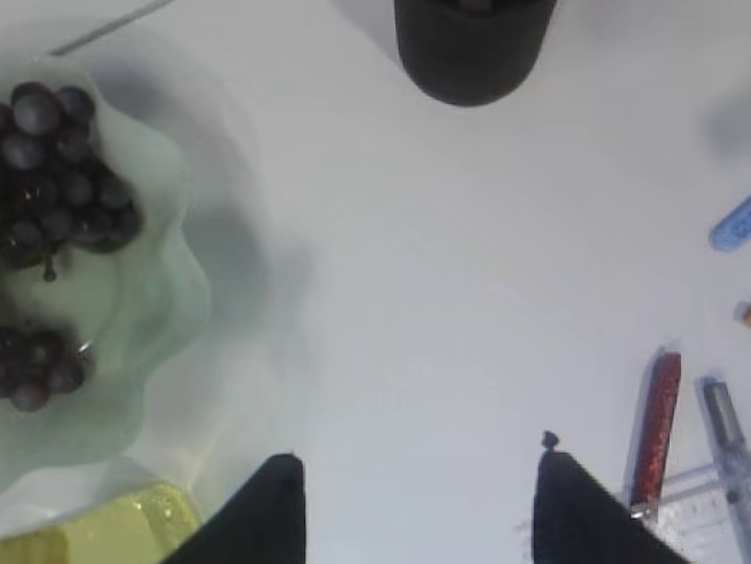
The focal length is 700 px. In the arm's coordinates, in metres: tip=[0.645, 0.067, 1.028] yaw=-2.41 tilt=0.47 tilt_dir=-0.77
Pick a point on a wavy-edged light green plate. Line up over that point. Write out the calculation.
Wavy-edged light green plate: at (136, 303)
Going straight down, the gripper lands at: (430, 426)
Offset right in the picture ≈ -0.162 m
Offset up in the picture ≈ 0.066 m
Picture right, in the arm's axes = (cos(yaw), sin(yaw)) = (cos(-2.41), sin(-2.41)) = (-0.744, -0.668)
Picture up, in the arm's axes = (-sin(yaw), cos(yaw)) = (0.668, -0.744)
Move = offset right * picture right + offset up * picture up = -0.162 * (-0.744, -0.668) + 0.066 * (0.668, -0.744) = (0.165, 0.059) m
Target = tip + move = (0.645, 0.067) + (0.165, 0.059) = (0.810, 0.126) m
Length of the move = sqrt(0.165^2 + 0.059^2) = 0.175 m
Lined up to begin with (within 0.02 m)? 0.175 >= 0.02, so no
